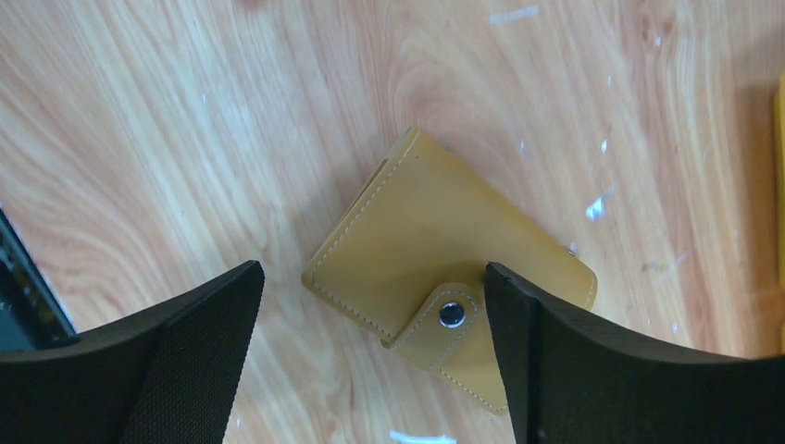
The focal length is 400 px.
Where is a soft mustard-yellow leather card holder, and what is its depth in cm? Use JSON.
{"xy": [429, 224], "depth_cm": 14.3}
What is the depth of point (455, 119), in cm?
16.6
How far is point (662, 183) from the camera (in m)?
0.187
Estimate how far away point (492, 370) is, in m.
0.154
